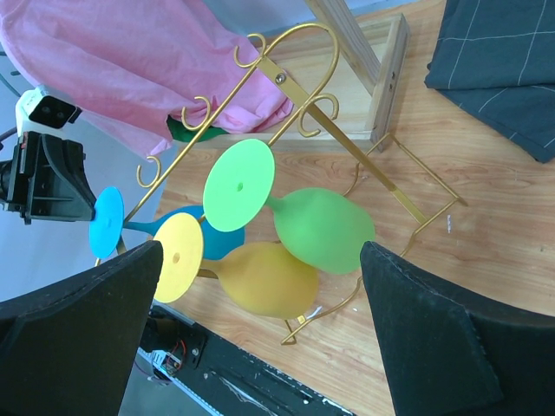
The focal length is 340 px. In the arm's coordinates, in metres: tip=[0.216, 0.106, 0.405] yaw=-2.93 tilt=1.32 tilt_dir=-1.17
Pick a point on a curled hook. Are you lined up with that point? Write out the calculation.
Curled hook: at (326, 95)
Going straight down, the gripper lands at: (441, 314)
Error right in the image ≈ 0.006 m (as if seen from straight overhead; perspective puts the point's pixel left of the landing spot)
Error up in the image ≈ 0.131 m
Image right, in the arm's axes = (cos(yaw), sin(yaw)) = (cos(-2.93), sin(-2.93)) = (-0.978, -0.210)
Image up, in the arm's axes = (-sin(yaw), cos(yaw)) = (0.210, -0.978)
Move = error right × image right + error up × image up = 0.006 × (-0.978, -0.210) + 0.131 × (0.210, -0.978) = (0.022, -0.129) m
Target = tip + move = (0.216, 0.106) + (0.022, -0.129) = (0.238, -0.023) m
Distance to move = √(0.022² + (-0.129)²) = 0.131 m
Lined up (within 0.02 m)? 0.131 ≥ 0.02, so no
